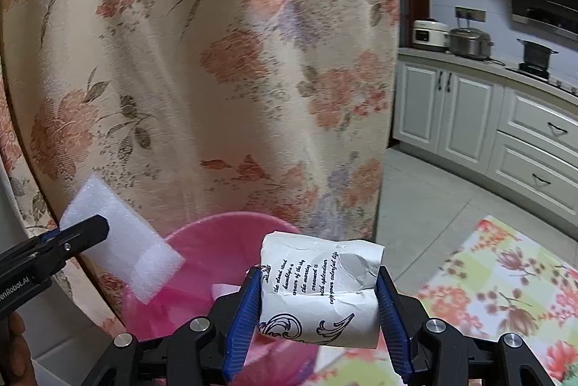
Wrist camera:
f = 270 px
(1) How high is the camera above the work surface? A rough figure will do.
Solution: It's 0.30 m up.
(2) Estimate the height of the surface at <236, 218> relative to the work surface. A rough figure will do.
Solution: Its height is 0.07 m.
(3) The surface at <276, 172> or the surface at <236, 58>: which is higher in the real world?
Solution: It's the surface at <236, 58>.
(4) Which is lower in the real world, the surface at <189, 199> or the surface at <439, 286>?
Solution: The surface at <439, 286> is lower.
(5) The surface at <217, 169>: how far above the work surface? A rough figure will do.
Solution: Its height is 0.13 m.
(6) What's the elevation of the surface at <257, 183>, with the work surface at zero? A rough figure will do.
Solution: It's 0.10 m up.
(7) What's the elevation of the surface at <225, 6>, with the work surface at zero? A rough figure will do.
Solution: Its height is 0.35 m.
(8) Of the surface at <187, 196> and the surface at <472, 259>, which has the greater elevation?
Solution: It's the surface at <187, 196>.
